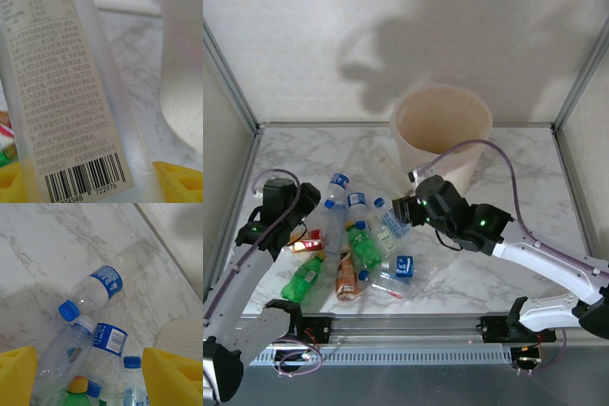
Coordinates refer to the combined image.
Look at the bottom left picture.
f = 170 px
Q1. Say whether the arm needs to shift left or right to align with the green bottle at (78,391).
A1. left

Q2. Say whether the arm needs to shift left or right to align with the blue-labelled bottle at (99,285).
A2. right

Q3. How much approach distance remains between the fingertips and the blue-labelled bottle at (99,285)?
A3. roughly 177 millimetres

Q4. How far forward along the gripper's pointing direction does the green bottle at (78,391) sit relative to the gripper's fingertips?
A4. roughly 72 millimetres

